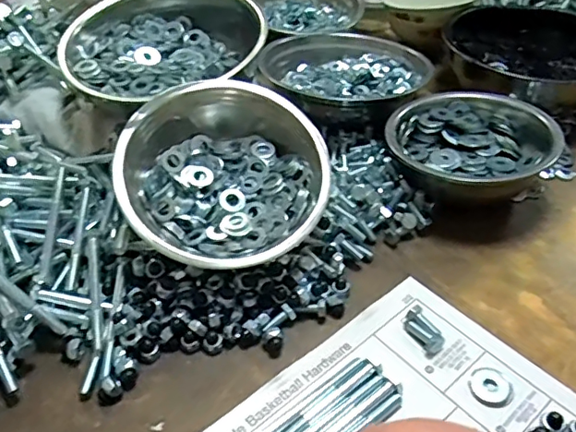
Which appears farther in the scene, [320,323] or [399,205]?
[399,205]

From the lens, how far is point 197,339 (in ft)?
1.465

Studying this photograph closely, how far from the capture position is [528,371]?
423 millimetres

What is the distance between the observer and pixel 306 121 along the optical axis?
19.91 inches

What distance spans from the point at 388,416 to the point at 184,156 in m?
0.298

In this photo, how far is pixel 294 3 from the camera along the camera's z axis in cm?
90.9

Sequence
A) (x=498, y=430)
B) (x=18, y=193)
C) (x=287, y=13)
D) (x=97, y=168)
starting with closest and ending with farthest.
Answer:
(x=498, y=430), (x=18, y=193), (x=97, y=168), (x=287, y=13)

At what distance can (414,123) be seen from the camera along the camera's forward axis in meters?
0.620

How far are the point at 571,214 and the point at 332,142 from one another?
10.74 inches

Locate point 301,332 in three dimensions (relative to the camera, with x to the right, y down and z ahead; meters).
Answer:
(0.011, 0.100, 0.463)

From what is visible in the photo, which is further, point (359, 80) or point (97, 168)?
point (359, 80)

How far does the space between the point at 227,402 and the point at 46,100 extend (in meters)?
0.396

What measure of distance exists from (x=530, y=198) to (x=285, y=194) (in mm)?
277

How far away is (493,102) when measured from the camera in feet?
2.040

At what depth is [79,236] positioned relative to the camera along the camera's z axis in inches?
18.66

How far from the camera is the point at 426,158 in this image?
583 mm

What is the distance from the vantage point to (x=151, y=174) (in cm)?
49.9

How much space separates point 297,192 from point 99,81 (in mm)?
251

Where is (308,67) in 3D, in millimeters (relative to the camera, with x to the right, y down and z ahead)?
(29, -209, 761)

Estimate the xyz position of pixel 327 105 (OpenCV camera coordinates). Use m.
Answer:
(0.047, -0.133, 0.652)

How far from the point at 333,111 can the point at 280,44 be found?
0.411 ft

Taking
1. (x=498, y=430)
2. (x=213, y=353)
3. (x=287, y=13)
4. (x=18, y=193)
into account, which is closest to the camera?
(x=498, y=430)

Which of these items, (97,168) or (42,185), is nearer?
(42,185)
